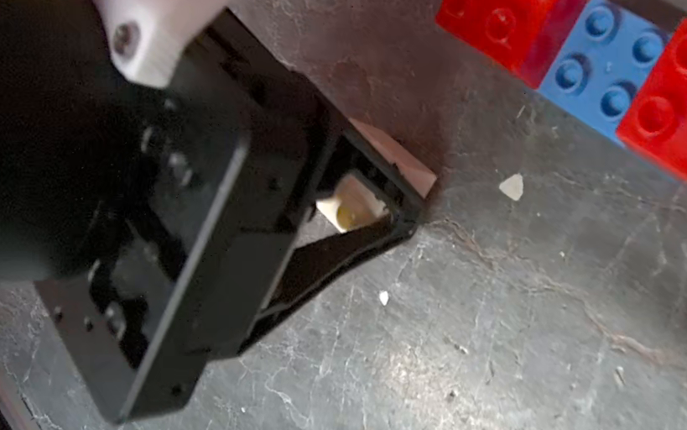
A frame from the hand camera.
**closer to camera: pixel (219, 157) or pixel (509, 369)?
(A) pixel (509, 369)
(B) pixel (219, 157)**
B

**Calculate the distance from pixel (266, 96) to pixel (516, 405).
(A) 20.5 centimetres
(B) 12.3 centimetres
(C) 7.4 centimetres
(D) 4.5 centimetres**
B

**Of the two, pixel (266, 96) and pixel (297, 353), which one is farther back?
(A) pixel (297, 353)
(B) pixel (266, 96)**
A

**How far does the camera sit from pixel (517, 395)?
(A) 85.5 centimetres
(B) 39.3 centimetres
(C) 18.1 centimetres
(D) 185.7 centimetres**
C

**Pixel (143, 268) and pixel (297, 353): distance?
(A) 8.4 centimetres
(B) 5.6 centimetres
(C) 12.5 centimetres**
C

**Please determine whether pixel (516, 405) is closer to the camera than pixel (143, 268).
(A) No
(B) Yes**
A

